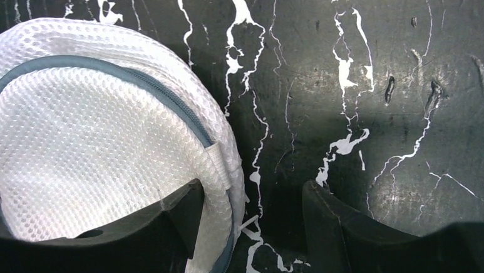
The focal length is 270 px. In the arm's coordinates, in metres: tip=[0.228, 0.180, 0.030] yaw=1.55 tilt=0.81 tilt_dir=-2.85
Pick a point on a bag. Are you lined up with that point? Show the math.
Bag: at (115, 128)
Spot straight below the gripper: (262, 178)
Offset right in the picture ≈ -0.068 m
Offset up in the picture ≈ 0.032 m
Picture right, in the arm's axes = (cos(yaw), sin(yaw)) = (cos(1.55), sin(1.55)) = (0.021, 1.000)
Picture up, in the arm's axes = (-sin(yaw), cos(yaw)) = (-1.000, 0.021)
Move = offset right × picture right + offset up × picture up = -0.068 × (0.021, 1.000) + 0.032 × (-1.000, 0.021) = (-0.033, -0.067) m
New position = tip + move = (0.228, 0.180) + (-0.033, -0.067) = (0.195, 0.113) m
Length of the move = √((-0.033)² + (-0.067)²) = 0.075 m
Lined up (within 0.02 m)? 0.075 ≥ 0.02, so no
